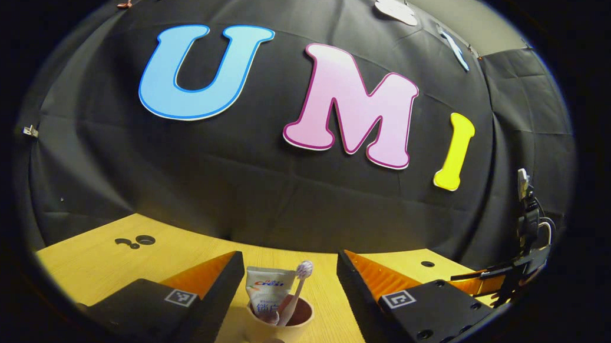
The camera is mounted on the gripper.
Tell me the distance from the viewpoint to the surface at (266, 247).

That's 48.1 cm.

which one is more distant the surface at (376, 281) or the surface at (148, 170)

The surface at (148, 170) is more distant.

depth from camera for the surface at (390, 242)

It's 54.9 cm away.

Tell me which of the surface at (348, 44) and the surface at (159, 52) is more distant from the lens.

The surface at (348, 44) is deeper.

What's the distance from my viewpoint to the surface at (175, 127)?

That's 34.0 cm.

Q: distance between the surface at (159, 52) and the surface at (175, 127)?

24.0 cm

